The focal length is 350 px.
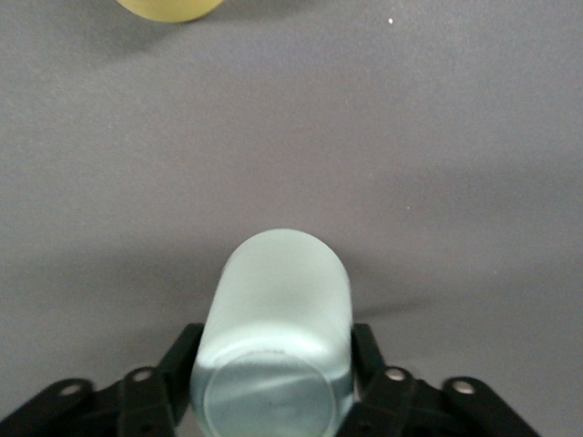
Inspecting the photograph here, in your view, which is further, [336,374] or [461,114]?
[461,114]

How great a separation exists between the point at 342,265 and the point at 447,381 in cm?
9.1

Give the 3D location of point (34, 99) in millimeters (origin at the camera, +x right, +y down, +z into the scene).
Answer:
(-129, -60, 174)

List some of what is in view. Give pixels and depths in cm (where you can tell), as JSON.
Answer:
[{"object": "pale green cup", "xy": [274, 346], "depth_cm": 11.5}, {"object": "yellow cup", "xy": [174, 8]}]

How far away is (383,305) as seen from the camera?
0.198 metres

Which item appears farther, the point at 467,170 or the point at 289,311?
the point at 467,170

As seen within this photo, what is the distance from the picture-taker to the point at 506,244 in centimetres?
19.0

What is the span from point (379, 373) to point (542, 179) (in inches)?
5.60

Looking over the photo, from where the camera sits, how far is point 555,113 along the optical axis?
0.175 m

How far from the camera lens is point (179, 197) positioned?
0.184 metres

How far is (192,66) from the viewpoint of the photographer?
0.559 ft

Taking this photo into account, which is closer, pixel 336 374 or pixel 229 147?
pixel 336 374

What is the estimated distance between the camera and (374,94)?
173mm

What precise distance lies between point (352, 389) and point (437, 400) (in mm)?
30

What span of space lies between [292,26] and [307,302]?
0.419 ft

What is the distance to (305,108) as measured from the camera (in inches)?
6.88

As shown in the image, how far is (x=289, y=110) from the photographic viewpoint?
0.574ft

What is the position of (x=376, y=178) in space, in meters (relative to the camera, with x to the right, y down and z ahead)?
(0.043, -0.021, 0.182)
